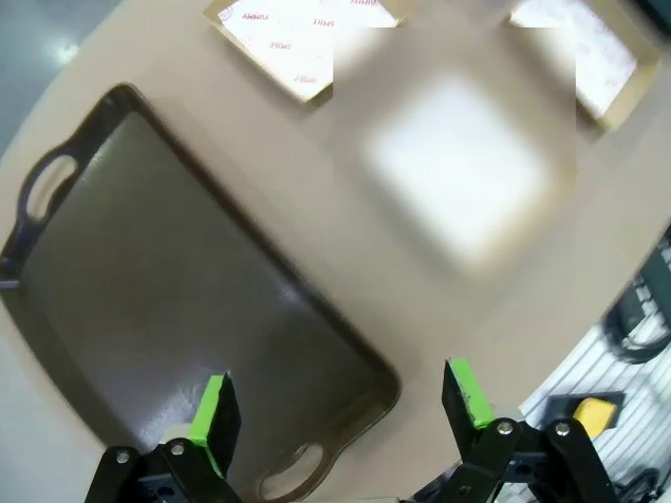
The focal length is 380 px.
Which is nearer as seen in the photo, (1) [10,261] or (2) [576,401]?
(1) [10,261]

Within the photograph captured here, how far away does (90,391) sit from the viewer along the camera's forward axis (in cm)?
33.5

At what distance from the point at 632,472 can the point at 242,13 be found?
90.2 cm

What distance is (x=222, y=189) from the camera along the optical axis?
31.1cm

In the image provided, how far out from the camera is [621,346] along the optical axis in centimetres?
44.5

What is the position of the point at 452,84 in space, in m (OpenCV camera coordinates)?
(0.104, -0.149, 0.307)

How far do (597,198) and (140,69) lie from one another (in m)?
0.470

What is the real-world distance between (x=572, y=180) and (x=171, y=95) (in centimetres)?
38.6

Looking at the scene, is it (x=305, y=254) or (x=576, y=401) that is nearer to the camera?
(x=305, y=254)

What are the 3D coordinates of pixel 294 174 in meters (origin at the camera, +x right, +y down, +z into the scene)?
(-0.035, -0.065, 0.319)

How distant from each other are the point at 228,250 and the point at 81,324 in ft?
0.622

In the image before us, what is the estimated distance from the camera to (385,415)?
0.970ft

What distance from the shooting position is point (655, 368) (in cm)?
44.9

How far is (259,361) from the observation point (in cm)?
32.4

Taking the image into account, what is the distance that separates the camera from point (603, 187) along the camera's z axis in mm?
304

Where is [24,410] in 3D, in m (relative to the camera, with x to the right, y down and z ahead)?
(-0.410, 0.208, 0.351)

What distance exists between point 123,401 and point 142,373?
0.151 ft

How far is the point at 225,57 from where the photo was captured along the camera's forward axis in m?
0.318

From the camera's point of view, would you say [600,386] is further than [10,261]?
Yes

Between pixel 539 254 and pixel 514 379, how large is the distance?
0.119m

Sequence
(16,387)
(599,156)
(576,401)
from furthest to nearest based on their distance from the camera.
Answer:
(576,401), (16,387), (599,156)

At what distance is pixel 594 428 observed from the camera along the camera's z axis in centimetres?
42.1

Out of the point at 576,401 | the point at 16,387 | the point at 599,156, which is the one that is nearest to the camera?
the point at 599,156
